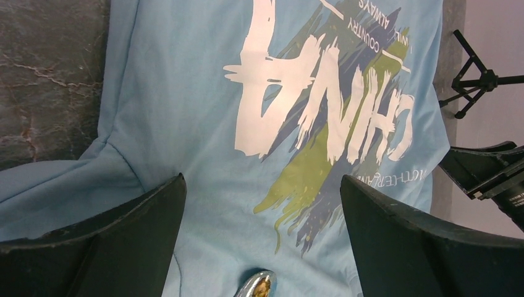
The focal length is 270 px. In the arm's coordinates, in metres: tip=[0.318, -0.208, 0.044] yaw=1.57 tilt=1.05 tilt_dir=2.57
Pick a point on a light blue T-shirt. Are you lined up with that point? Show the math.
Light blue T-shirt: at (268, 96)
Where the gripper would land if lowered straight down: (227, 176)
Offset right in the image ≈ 0.035 m
Offset up in the image ≈ 0.054 m
Image right, in the arm's axes = (cos(yaw), sin(yaw)) = (cos(1.57), sin(1.57)) = (0.001, 1.000)
Image up, in the arm's axes = (-sin(yaw), cos(yaw)) = (-1.000, 0.001)
Move = offset right * image right + offset up * image up = 0.035 * (0.001, 1.000) + 0.054 * (-1.000, 0.001) = (-0.054, 0.035) m
New position = tip + move = (0.318, -0.208) + (-0.054, 0.035) = (0.264, -0.173) m
Length of the move = sqrt((-0.054)^2 + 0.035^2) = 0.064 m
Lined up (within 0.02 m)? 0.064 >= 0.02, so no
